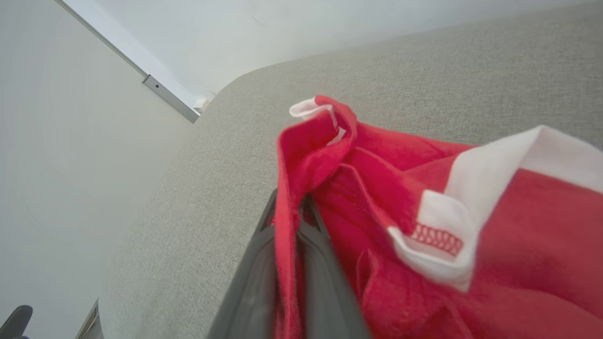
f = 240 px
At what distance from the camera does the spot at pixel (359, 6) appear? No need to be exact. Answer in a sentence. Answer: The camera is 0.36 metres from the spot at pixel (359, 6).
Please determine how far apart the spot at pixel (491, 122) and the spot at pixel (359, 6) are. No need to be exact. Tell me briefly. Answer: Somewhere around 0.30 metres.
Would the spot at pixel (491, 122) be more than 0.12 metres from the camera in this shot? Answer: yes
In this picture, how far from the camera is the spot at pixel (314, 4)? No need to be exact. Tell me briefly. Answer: Approximately 0.39 metres.
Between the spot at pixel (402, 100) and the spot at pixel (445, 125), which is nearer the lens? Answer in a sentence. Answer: Pretty sure it's the spot at pixel (445, 125).
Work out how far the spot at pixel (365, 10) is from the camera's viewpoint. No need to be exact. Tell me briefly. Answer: Close to 0.36 metres.
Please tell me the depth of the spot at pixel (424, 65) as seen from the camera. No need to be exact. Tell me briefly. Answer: Roughly 0.21 metres from the viewpoint.
